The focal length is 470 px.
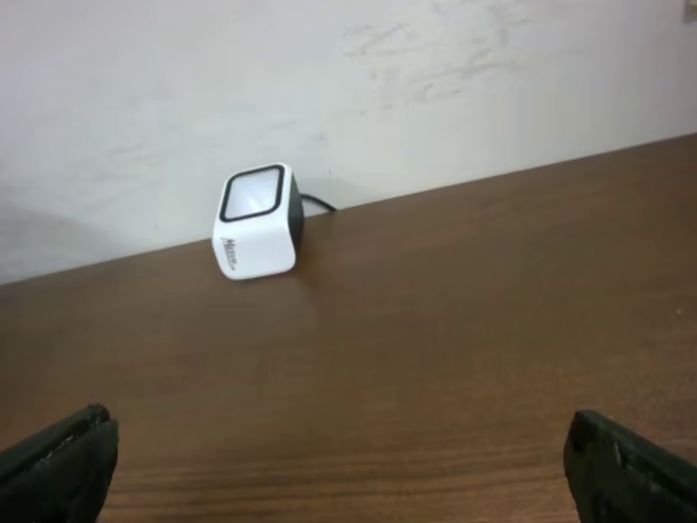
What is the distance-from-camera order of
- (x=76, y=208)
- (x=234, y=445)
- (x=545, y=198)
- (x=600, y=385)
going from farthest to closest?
(x=76, y=208) → (x=545, y=198) → (x=234, y=445) → (x=600, y=385)

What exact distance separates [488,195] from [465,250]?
0.404ft

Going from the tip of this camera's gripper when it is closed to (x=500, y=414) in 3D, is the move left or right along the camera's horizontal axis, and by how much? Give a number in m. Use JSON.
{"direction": "right", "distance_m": 0.096}

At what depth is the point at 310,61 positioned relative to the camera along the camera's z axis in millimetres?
549

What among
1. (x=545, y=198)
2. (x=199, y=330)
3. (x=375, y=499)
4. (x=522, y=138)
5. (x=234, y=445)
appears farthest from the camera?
(x=522, y=138)

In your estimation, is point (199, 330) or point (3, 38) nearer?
point (199, 330)

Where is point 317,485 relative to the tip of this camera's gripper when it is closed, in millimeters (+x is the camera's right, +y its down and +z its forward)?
(-17, 100, 187)

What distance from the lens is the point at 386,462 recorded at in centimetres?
28.4

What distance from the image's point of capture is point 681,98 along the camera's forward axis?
0.549 metres

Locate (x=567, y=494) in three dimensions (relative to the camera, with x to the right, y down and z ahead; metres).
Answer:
(0.111, 0.119, 0.241)

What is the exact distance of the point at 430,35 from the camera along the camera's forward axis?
53.0cm

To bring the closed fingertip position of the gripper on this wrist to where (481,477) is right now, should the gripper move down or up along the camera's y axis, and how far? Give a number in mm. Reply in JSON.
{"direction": "down", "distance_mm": 84}

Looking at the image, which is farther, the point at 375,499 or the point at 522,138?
the point at 522,138

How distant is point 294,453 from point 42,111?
1.819 ft

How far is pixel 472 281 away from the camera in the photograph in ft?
1.378

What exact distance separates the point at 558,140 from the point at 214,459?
52.0cm

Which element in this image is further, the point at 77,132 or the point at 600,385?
the point at 77,132

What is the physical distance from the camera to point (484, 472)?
0.263 metres

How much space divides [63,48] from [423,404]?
57.5cm

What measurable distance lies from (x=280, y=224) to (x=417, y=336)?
7.97 inches

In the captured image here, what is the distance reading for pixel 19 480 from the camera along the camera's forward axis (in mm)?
67

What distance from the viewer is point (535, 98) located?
55.8 centimetres

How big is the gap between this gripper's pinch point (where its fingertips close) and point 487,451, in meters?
0.211

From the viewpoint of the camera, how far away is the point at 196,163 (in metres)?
0.616

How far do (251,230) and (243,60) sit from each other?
211mm

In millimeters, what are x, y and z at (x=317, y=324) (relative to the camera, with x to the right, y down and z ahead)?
(-28, 57, 423)

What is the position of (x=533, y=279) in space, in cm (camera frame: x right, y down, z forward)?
(15.6, 1.5, 40.0)
